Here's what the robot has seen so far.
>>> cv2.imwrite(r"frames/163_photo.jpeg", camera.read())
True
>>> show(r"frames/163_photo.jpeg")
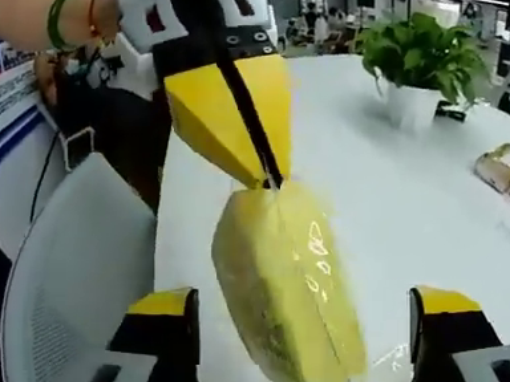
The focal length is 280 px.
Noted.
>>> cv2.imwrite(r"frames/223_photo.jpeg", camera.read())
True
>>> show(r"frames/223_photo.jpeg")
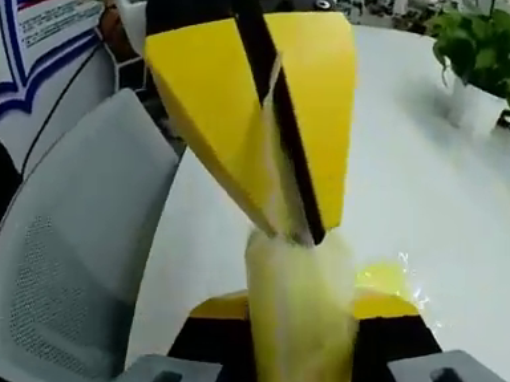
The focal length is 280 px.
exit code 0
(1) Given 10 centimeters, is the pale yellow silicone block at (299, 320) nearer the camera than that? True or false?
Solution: True.
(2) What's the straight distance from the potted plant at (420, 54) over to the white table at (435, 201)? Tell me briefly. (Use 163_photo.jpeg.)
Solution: Close to 34.2 centimeters.
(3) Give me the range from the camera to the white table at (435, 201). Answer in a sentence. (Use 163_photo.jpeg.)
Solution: It's 43.4 centimeters away.
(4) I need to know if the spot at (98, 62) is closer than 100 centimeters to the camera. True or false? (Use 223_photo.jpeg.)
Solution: False.
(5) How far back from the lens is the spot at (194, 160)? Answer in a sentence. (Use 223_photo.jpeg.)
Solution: Its depth is about 50.6 centimeters.
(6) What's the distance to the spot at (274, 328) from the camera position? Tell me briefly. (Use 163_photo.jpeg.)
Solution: Approximately 8.9 centimeters.
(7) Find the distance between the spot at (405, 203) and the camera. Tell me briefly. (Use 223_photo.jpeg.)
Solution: About 40.1 centimeters from the camera.
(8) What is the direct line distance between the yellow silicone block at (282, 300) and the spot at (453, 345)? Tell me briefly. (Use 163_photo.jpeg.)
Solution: Best guess: 5.7 centimeters.
